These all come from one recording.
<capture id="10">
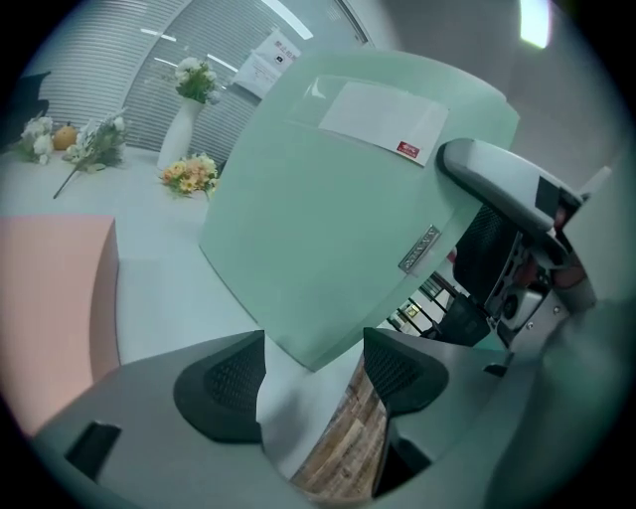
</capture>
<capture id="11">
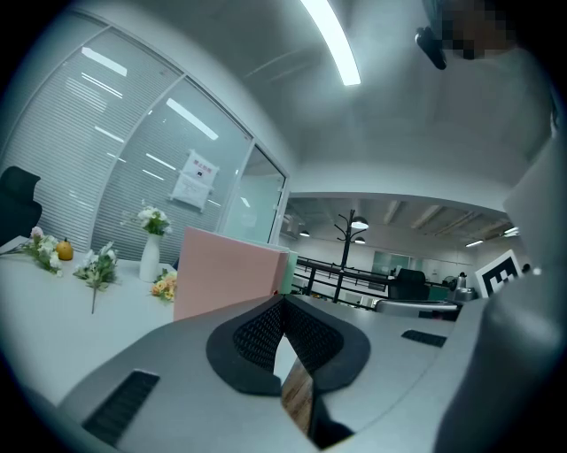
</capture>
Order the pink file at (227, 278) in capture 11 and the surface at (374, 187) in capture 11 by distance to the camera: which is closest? The pink file at (227, 278) in capture 11.
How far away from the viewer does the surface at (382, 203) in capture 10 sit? 0.092m.
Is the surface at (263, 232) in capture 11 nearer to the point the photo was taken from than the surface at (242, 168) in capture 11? Nope.
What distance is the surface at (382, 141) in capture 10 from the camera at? 0.084m.
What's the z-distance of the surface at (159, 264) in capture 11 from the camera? 0.721m.
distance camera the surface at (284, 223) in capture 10 0.128m.
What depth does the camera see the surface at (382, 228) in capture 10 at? 0.095m.
